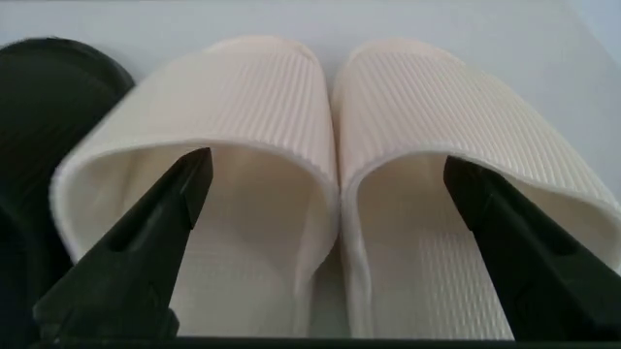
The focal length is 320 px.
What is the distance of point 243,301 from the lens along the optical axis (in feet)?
0.482

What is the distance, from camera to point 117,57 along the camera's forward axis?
16.5 centimetres

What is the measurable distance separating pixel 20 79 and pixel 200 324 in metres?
0.127

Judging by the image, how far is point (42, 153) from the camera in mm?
105

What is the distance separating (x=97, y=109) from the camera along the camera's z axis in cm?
12.9

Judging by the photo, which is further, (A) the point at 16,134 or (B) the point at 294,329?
(B) the point at 294,329

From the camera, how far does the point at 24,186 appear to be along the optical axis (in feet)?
0.314

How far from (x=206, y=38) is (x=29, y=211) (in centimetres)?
11.5

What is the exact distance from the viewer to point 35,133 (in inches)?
4.32

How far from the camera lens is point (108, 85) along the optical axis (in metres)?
0.140

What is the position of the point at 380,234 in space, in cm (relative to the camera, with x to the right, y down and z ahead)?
(3.4, 2.9, 15.2)

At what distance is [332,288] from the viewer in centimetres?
15.4

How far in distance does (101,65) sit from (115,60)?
1.9cm

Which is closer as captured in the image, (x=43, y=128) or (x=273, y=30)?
(x=43, y=128)

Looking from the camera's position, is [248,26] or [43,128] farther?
[248,26]

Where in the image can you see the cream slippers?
(243,126)

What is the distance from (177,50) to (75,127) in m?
0.070

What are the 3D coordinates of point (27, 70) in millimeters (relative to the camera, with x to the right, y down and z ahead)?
(-118, -44, 132)
